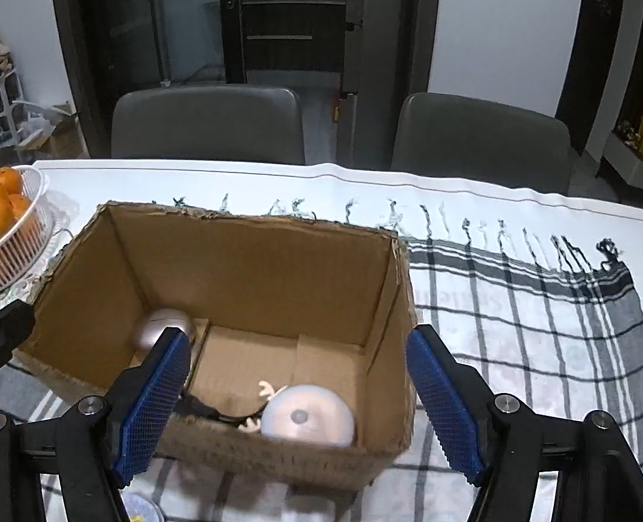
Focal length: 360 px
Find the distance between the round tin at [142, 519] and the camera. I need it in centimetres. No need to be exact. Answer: 20 centimetres
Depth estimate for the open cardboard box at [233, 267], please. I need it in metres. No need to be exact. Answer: 0.28 metres
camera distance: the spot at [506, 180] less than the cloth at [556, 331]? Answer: no
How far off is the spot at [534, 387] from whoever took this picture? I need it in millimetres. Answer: 307 millimetres
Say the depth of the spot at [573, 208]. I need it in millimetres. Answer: 530 millimetres
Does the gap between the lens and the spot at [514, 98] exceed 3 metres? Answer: no
